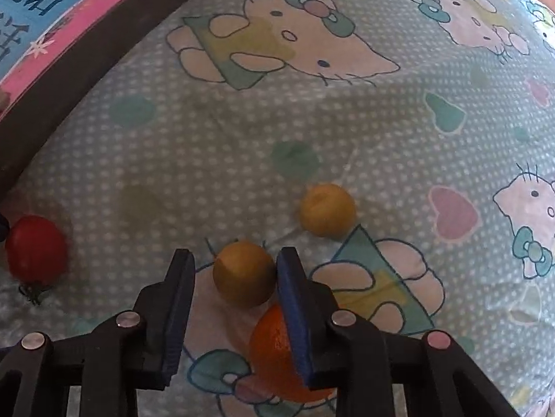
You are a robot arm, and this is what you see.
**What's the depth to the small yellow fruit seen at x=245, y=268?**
Around 11.2 cm.

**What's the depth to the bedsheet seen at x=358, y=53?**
Around 17.1 cm.

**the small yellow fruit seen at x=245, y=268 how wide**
Around 2.3 cm.

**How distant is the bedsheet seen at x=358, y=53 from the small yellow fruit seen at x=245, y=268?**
Around 13.9 cm.

